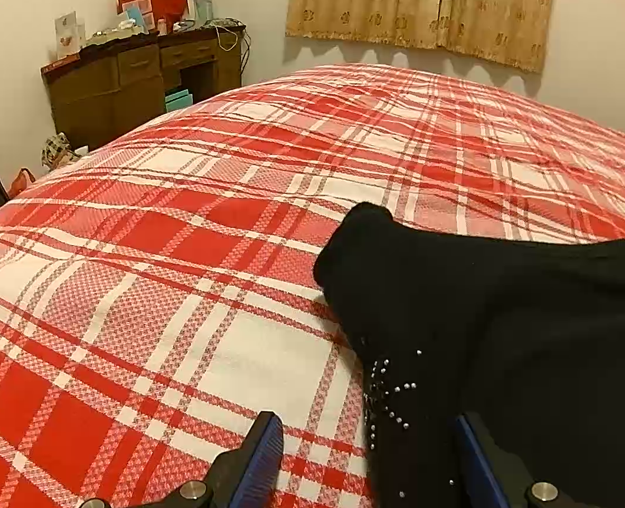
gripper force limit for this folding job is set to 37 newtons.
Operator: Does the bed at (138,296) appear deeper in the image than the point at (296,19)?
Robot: No
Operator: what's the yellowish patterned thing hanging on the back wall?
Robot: it's a curtain.
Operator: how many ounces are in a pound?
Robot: 16 ounces
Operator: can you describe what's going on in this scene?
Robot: a gripper is reaching over a bed with a red and white plaid cover, where a black piece of fabric with shiny little dots is lying. in the background there's a cluttered brown desk against a pale wall, and a patterned curtain hangs nearby.
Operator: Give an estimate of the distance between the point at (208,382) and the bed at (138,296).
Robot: 0.060 m
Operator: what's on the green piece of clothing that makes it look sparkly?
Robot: the clothing is actually black, and it has small shiny studs or beads on it.
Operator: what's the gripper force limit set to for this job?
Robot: the gripper force limit is set to 37 newtons.
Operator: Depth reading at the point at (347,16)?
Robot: 1.863 m
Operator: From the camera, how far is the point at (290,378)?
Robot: 0.134 m
